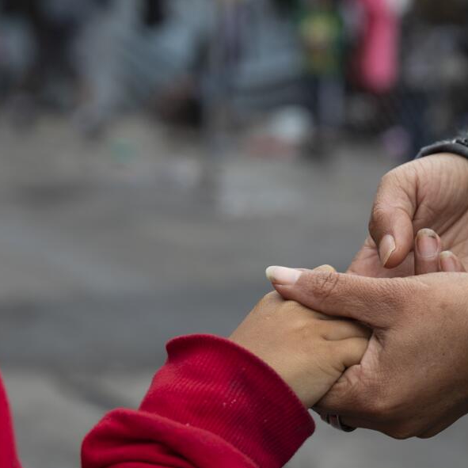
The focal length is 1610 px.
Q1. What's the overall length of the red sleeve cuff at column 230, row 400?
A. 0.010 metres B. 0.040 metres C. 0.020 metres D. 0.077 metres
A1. D

